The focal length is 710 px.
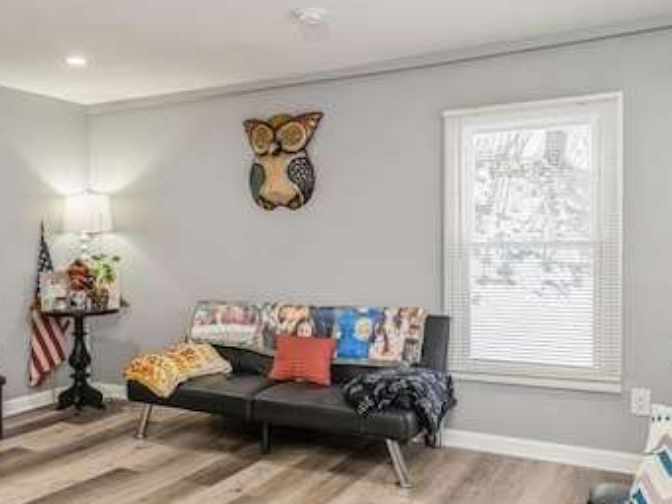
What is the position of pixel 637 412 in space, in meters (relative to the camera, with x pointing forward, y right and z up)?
(4.11, 1.64, -0.89)

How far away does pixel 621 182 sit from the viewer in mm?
4143

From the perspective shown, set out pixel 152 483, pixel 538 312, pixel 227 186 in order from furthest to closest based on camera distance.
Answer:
pixel 227 186 > pixel 538 312 > pixel 152 483

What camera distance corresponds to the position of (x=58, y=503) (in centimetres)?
327

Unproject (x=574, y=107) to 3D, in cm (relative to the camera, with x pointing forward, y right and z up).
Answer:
(425, 132, 81)

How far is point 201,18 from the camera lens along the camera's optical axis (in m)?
3.74

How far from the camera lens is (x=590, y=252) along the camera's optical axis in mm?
4223

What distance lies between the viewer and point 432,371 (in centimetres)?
427

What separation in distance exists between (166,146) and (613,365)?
354 centimetres

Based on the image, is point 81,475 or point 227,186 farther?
point 227,186

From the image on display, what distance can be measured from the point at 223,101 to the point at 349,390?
8.43 ft

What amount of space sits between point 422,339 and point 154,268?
7.74ft

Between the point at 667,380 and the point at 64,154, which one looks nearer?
the point at 667,380

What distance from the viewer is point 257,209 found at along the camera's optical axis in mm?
5203

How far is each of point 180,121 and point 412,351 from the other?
261 centimetres

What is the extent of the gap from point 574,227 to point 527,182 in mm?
378

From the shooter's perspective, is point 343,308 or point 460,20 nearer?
point 460,20

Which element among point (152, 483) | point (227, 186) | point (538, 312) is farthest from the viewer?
point (227, 186)

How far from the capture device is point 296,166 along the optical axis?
4.99 metres

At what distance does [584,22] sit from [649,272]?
1405 millimetres

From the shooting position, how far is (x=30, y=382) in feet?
17.2

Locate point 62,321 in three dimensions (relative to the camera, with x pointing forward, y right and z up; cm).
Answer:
(551, -224, -57)

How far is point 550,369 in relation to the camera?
169 inches
